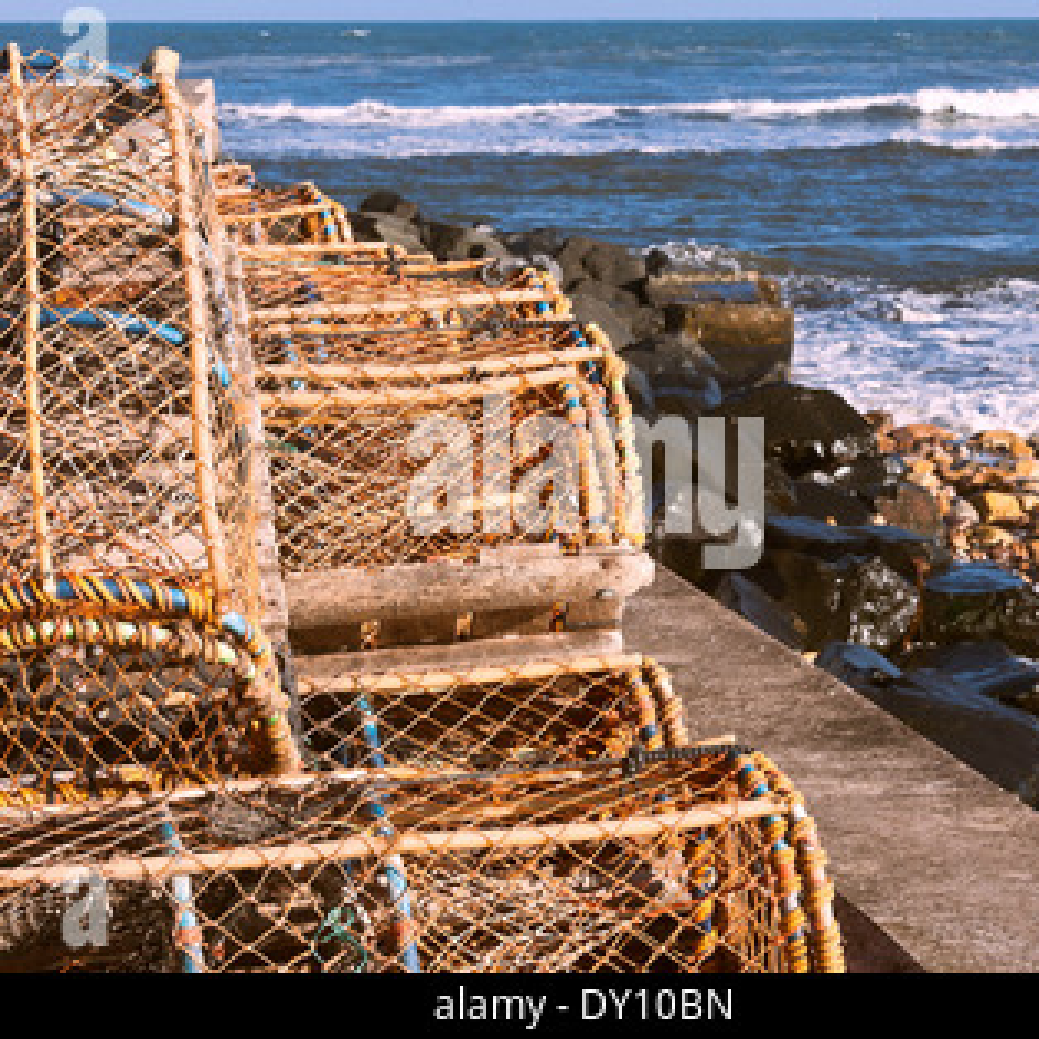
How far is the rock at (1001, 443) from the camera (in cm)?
1074.2
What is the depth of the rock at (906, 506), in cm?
843.0
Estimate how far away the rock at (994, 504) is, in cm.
916.8
